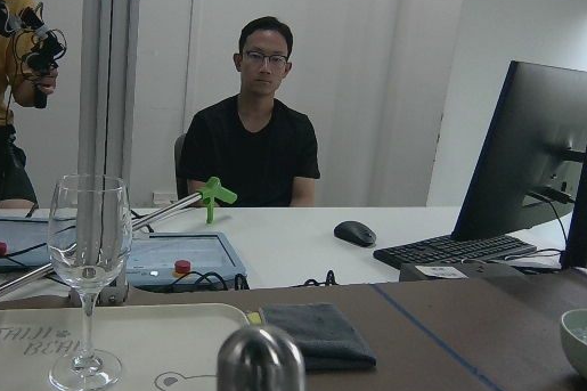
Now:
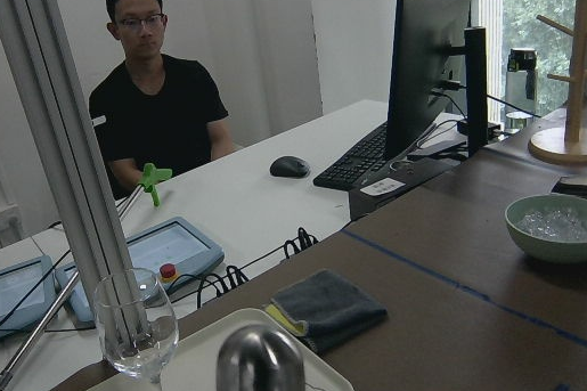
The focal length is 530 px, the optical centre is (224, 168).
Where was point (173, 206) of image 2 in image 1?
[224, 228]
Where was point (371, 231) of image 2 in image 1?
[401, 294]
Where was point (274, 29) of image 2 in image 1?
[399, 119]
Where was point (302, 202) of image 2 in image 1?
[352, 265]
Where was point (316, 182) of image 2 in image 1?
[376, 255]
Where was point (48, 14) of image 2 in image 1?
out of view
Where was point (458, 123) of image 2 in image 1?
[561, 253]
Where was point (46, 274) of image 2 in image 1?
hidden
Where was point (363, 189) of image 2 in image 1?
[418, 267]
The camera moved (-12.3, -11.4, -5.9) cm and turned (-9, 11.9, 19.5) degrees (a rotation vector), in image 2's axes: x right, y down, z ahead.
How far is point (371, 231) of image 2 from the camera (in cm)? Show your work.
Same point in image 1: (401, 294)
Lens distortion: small
Without the rotation = (401, 294) rotated by (9, -11.9, -19.5) degrees = (301, 162)
Disparity in x = 301 - 371 = -70 px
Pixels from centre = 301 - 224 = 77 px
Depth = (focal length * move right - pixels from centre * move ahead) / disparity = (530 * (-12.3) - 77 * (-5.9)) / (-70) = (-6519 - (-454.3)) / (-70) = -6064.7 / (-70) = 86.6 cm
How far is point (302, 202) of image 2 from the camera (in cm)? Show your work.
Same point in image 1: (352, 265)
Lens distortion: small
Without the rotation = (352, 265) rotated by (9, -11.9, -19.5) degrees = (251, 152)
Disparity in x = 251 - 302 = -51 px
Pixels from centre = 251 - 224 = 27 px
Depth = (focal length * move right - pixels from centre * move ahead) / disparity = (530 * (-12.3) - 27 * (-5.9)) / (-51) = (-6519 - (-159.3)) / (-51) = -6359.7 / (-51) = 124.7 cm
